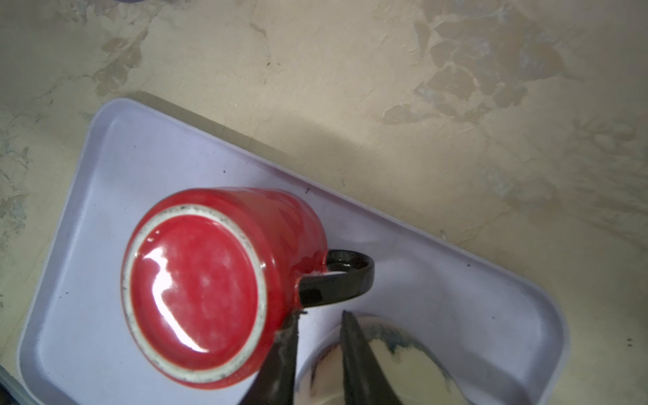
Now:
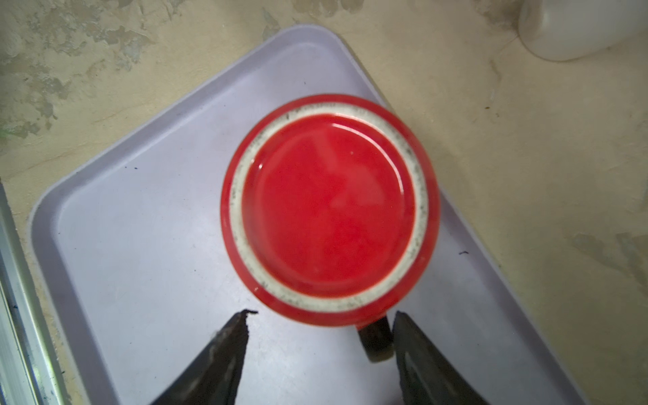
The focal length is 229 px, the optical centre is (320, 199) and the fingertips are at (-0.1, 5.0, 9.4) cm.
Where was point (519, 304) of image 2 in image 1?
[367, 209]
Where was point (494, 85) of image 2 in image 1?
[264, 41]
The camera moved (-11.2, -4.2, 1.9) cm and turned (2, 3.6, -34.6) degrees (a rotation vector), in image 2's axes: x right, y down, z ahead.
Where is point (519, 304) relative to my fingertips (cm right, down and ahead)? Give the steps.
Same point in image 1: (367, 209)
Lens distortion: small
With the camera's turn undone = (367, 209) rotated by (-2, -3.6, 34.6) degrees = (337, 237)
Shift in x = 337 - 519 = -182 px
Pixels from centre = 337 - 320 = 17 px
Depth = (focal length · move right - pixels from centre · move ahead) / shift = (229 · (-11.2) - 17 · 1.9) / (-182) = (-2564.8 - 32.3) / (-182) = -2597.1 / (-182) = 14.3 cm
Right of the camera ≈ 12.5 cm
Down from the camera ≈ 6.2 cm
Offset = (right, down, depth) - fingertips = (12.5, 6.2, 14.3) - (-0.1, 5.0, 9.4) = (12.6, 1.2, 4.9) cm
Between the fingers? no
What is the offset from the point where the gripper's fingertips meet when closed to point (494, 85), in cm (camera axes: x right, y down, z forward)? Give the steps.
Same point in image 1: (264, 41)
Lens distortion: small
With the camera's turn undone = (264, 41) rotated by (-2, -3.6, 34.6) degrees = (347, 44)
Shift in x = 347 - 494 = -147 px
Pixels from centre = 347 - 320 = 27 px
Depth = (focal length · move right - pixels from centre · move ahead) / shift = (229 · (-11.2) - 27 · 1.9) / (-147) = (-2564.8 - 51.3) / (-147) = -2616.1 / (-147) = 17.8 cm
Right of the camera ≈ 13.7 cm
Down from the camera ≈ -8.4 cm
Offset = (right, down, depth) - fingertips = (13.7, -8.4, 17.8) - (-0.1, 5.0, 9.4) = (13.8, -13.4, 8.4) cm
Between the fingers? no
